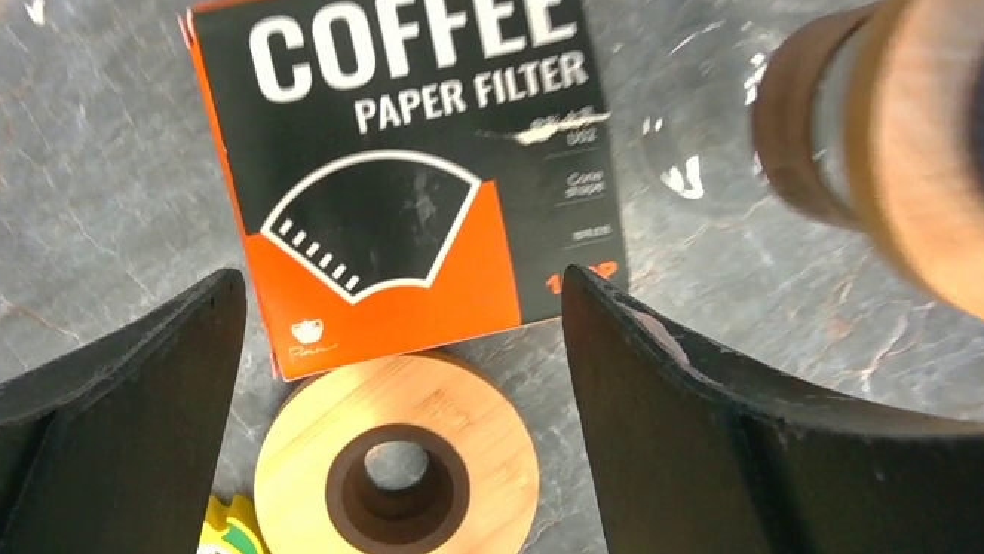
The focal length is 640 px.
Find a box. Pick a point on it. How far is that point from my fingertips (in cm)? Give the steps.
Where the fingertips would meet: at (400, 281), depth ≈ 14.9 cm
Box: at (401, 79), depth ≈ 21.9 cm
Ahead = object depth - fingertip depth = 21.9 - 14.9 = 7.0 cm
Right of the fingertips ≈ -0.1 cm
Down from the fingertips ≈ -6.0 cm
Total distance = √(ahead² + right² + down²) = √(7.0² + (-0.1)² + (-6.0)²) = 9.2 cm
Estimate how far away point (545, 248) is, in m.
0.23
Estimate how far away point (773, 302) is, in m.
0.29
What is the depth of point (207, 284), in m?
0.13
